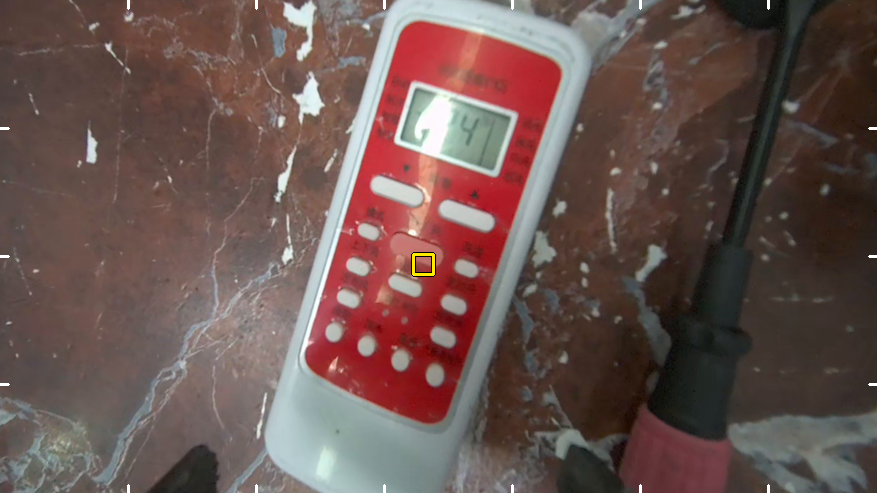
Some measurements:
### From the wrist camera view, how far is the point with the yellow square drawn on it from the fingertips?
About 1.8in

